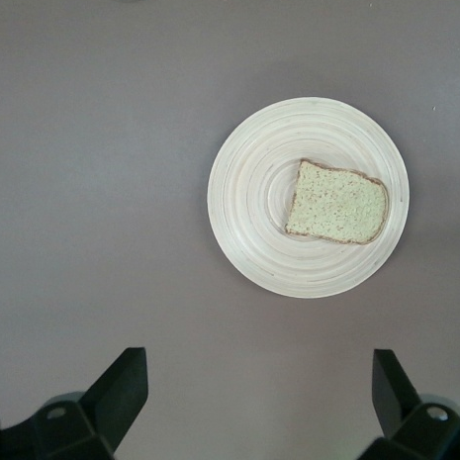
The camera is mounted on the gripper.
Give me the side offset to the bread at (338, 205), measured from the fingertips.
9.2 centimeters right
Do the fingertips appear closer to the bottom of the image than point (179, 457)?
No
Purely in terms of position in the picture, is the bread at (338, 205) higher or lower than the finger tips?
Higher
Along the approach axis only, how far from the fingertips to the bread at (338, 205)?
About 42.2 centimeters
